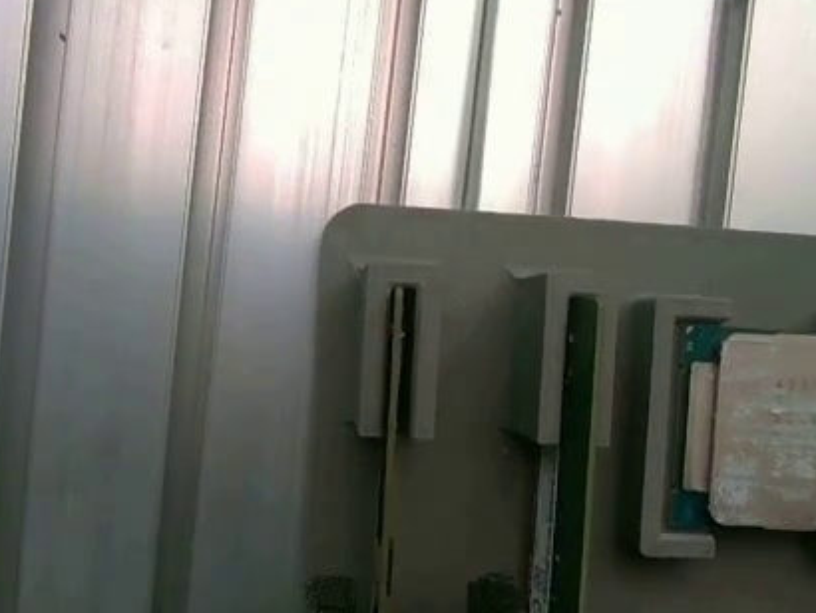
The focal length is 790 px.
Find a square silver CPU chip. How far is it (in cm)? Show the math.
Location: (799, 432)
Endpoints: (794, 530), (810, 335)
Size in pixels = √((810 − 794)² + (530 − 335)²) = 196 px
True size ≈ 4.3 cm
Distance = focal length × true size / size in pixels = 790 × 4.3 / 196 = 17.3 cm
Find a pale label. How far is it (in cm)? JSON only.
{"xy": [554, 502], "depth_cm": 16.9}
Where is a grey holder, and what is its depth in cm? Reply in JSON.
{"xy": [470, 263], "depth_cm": 18.1}
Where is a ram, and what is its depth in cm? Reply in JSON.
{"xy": [385, 464], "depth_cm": 15.9}
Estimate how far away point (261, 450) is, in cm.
18.4
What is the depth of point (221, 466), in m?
0.18
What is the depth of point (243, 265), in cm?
18.4
